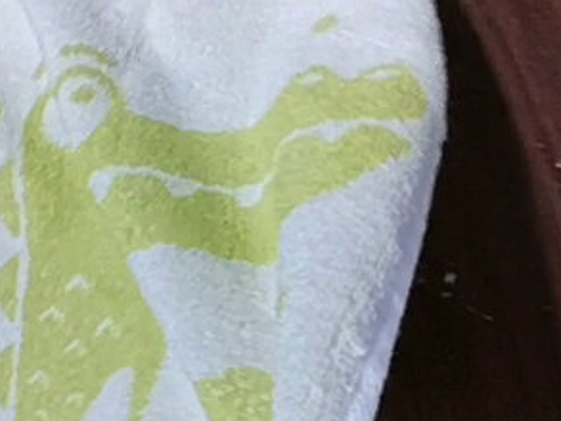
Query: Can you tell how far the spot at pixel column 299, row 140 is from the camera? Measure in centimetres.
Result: Its depth is about 18.8 centimeters.
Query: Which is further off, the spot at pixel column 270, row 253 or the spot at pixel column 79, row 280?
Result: Probably the spot at pixel column 79, row 280.
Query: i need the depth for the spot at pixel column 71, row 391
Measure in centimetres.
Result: Approximately 19.8 centimeters.
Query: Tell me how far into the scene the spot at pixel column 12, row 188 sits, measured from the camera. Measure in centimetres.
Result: The camera is 21.7 centimeters from the spot at pixel column 12, row 188.
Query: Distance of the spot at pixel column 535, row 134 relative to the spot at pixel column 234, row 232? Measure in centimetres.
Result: Straight line: 9.9 centimeters.
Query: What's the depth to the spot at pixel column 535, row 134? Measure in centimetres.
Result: Roughly 19.6 centimeters from the viewpoint.
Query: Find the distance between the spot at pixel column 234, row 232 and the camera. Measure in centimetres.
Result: The depth is 19.0 centimeters.
